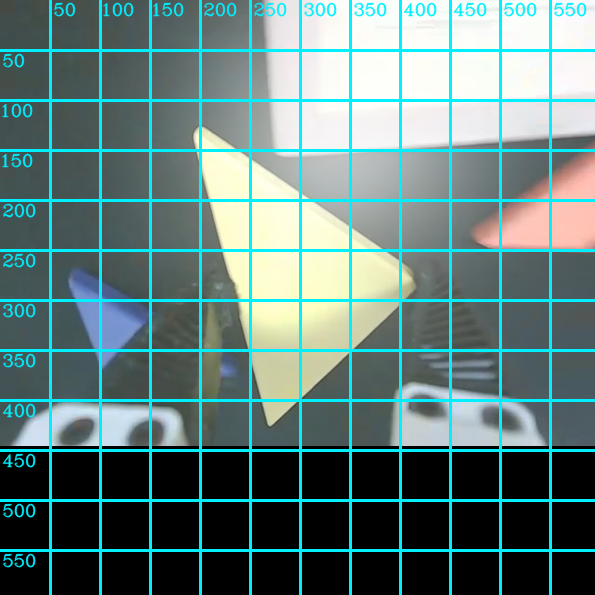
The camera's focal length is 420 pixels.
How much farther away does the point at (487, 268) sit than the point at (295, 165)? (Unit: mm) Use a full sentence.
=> The difference in camera distance, the point at (487, 268) minus the point at (295, 165), is 23 millimeters.
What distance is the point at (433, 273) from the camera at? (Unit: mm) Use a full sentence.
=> The point at (433, 273) has a depth from the camera of 115 millimeters.
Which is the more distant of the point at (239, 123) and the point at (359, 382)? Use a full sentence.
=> Of the two, the point at (239, 123) and the point at (359, 382), the farther is the point at (359, 382).
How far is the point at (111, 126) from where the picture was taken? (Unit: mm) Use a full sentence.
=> The z-distance from the camera to the point at (111, 126) is 114 millimeters.
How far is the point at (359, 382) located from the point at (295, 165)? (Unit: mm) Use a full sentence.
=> In the real scene, the point at (359, 382) and the point at (295, 165) are separated by 93 millimeters, point to point.
